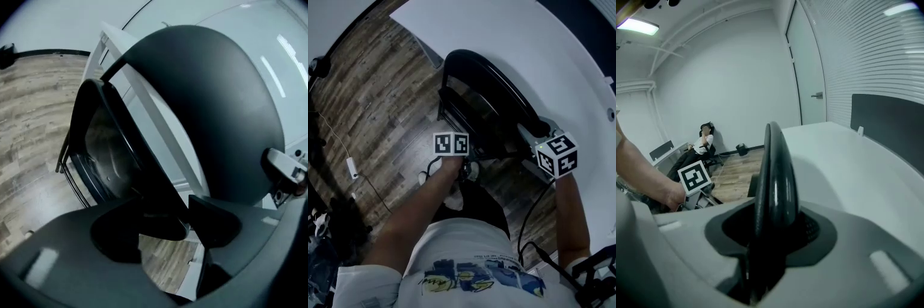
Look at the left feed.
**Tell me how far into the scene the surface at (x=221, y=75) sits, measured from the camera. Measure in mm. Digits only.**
95

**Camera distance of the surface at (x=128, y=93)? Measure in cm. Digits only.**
92.6

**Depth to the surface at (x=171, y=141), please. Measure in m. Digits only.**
0.202

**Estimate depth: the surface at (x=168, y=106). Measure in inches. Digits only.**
6.5

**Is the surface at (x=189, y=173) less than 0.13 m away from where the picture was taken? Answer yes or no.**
No

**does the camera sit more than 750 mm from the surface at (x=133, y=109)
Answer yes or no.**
Yes

